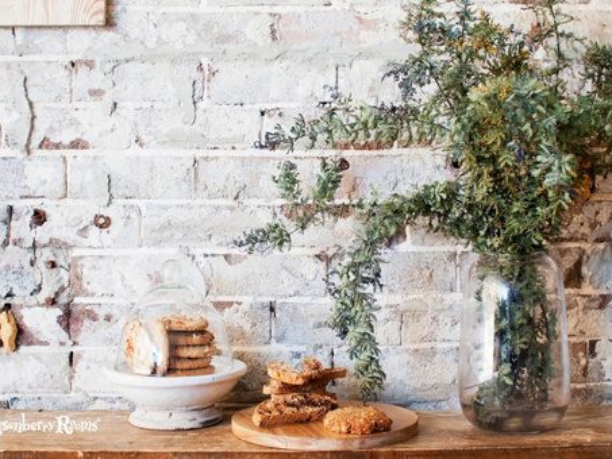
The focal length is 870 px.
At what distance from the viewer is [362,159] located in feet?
5.81

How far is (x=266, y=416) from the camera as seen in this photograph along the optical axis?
1.50m

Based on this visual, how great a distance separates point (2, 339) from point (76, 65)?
580mm

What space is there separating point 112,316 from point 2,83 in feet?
1.74

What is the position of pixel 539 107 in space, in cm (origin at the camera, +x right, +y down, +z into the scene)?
(37, -19, 137)

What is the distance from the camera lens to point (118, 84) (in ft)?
5.88

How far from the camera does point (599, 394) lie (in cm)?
177

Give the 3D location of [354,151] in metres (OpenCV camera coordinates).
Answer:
(0.10, -0.16, 1.77)

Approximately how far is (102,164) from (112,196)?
7 cm

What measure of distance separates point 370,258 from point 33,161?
74 cm

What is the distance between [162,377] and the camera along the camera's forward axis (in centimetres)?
154

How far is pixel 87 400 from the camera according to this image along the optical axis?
5.90 feet

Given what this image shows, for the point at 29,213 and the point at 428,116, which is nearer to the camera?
the point at 428,116

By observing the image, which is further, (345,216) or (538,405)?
(345,216)

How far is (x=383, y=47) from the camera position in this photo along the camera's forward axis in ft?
5.83

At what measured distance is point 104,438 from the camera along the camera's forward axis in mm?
1530

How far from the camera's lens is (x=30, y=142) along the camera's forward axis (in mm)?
1799

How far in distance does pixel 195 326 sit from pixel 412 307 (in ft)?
1.50

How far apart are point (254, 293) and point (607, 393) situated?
2.45 ft

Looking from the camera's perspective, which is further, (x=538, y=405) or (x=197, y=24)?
(x=197, y=24)

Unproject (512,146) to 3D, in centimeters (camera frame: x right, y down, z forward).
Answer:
(35, -14, 149)
